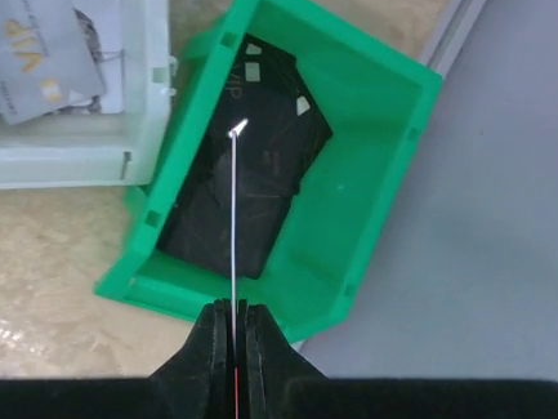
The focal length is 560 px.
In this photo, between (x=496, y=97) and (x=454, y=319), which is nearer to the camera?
(x=454, y=319)

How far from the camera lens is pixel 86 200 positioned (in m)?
0.317

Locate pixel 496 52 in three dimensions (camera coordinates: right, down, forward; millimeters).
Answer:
(154, -112, 400)

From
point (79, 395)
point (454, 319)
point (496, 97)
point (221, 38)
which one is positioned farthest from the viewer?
point (496, 97)

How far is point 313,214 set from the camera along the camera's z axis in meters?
0.345

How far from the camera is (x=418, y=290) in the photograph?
36.0 cm

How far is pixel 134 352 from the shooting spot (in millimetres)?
349

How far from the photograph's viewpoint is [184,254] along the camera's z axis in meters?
0.334

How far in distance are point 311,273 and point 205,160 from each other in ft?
0.296

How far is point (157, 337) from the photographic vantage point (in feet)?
1.158

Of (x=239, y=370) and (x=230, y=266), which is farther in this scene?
(x=230, y=266)

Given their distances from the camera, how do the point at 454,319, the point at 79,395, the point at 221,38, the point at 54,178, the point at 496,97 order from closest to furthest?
the point at 79,395 < the point at 221,38 < the point at 54,178 < the point at 454,319 < the point at 496,97

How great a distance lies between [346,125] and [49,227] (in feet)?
0.612

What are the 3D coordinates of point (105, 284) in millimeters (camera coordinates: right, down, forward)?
(-92, 39, 291)

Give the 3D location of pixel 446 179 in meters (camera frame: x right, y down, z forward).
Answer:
(0.113, -0.020, 0.386)

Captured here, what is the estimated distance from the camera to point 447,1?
1.261 ft

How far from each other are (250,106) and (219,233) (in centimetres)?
7.9

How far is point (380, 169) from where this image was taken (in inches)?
12.06

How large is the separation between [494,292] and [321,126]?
0.456ft

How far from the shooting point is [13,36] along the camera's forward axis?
27.2cm

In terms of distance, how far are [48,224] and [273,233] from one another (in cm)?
13.4

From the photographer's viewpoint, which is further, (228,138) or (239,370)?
(228,138)

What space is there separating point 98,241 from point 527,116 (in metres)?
0.271
